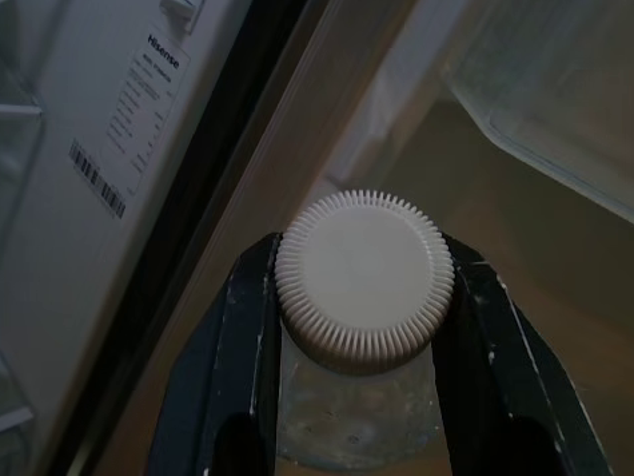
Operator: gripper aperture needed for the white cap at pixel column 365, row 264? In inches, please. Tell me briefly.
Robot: Best guess: 1.1 in.
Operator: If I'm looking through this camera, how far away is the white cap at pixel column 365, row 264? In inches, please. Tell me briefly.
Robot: That's 3.3 in.
